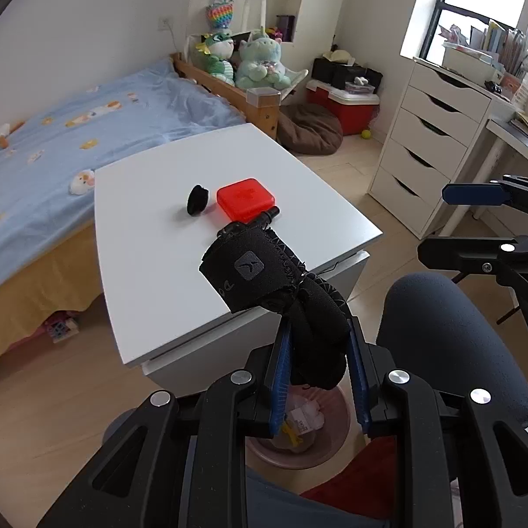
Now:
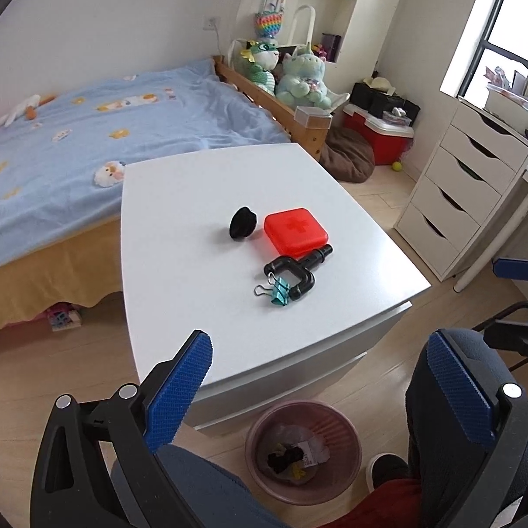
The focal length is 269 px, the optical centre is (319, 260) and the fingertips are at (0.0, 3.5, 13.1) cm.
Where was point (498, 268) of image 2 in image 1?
[448, 195]
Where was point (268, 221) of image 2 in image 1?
[219, 194]
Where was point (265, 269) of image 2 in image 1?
[218, 235]
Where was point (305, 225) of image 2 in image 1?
[252, 192]
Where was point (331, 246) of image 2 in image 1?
[278, 207]
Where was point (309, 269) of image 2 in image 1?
[258, 229]
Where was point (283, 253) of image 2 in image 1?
[234, 219]
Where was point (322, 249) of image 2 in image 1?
[269, 211]
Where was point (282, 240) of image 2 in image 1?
[232, 208]
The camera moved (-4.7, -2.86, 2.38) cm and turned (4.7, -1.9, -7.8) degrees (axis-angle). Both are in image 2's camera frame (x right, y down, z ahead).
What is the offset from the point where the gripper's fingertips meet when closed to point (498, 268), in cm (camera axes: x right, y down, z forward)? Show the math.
Match in image 1: (448, 195)
Lens distortion: too large to triangulate
Estimated depth ≈ 20.3 cm
Right of the camera ≈ 16.0 cm
Down from the camera ≈ 0.7 cm
Offset = (right, down, depth) - fingertips = (16.0, 0.7, 20.3) - (0.0, 3.5, 13.1) = (16.0, -2.8, 7.2) cm
Between the fingers? no
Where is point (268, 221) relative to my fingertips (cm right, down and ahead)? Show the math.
Match in image 1: (219, 194)
Lens distortion: too large to triangulate
Estimated depth ≈ 30.8 cm
Right of the camera ≈ -6.1 cm
Down from the camera ≈ -4.7 cm
Offset = (right, down, depth) - fingertips = (-6.1, -4.7, 30.8) - (0.0, 3.5, 13.1) = (-6.1, -8.2, 17.7) cm
Between the fingers? no
